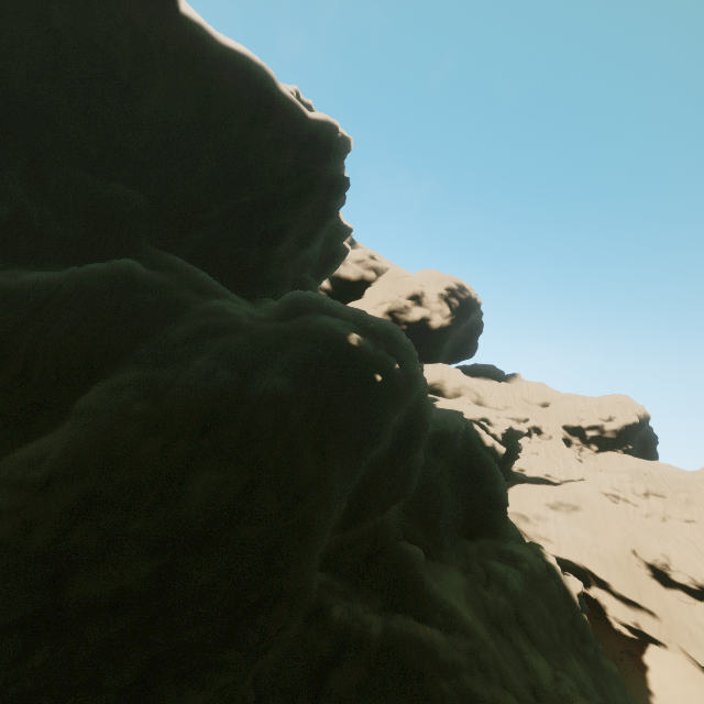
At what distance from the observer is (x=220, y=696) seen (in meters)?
12.3

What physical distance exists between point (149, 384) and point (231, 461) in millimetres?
5072

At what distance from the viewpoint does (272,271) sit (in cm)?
3192

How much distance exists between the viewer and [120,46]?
22.1m

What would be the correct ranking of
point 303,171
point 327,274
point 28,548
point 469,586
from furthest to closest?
point 327,274 → point 303,171 → point 469,586 → point 28,548

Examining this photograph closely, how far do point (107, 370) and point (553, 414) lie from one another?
236 feet

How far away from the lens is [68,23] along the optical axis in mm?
20125

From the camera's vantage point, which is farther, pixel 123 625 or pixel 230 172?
pixel 230 172

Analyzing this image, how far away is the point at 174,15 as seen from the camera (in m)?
23.2

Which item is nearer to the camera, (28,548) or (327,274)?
(28,548)

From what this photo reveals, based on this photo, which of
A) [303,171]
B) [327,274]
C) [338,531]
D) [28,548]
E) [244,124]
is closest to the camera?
[28,548]

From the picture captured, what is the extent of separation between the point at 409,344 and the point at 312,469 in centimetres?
1157

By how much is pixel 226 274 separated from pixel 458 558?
2690 cm

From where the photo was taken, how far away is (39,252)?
21219mm

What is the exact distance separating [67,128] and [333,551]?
2989 centimetres

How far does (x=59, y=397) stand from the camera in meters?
16.4

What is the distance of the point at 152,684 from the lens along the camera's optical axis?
12070 millimetres

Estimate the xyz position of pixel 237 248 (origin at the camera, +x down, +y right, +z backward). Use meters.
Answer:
(-8.29, -9.16, -28.06)

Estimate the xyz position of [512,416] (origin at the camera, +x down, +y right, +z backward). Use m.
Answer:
(12.16, 30.24, -66.50)

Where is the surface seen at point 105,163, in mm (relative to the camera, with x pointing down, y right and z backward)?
(-12167, -15928, -22703)

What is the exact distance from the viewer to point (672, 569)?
129ft

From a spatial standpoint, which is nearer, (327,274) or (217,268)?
(217,268)

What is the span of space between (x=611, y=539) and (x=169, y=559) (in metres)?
54.0
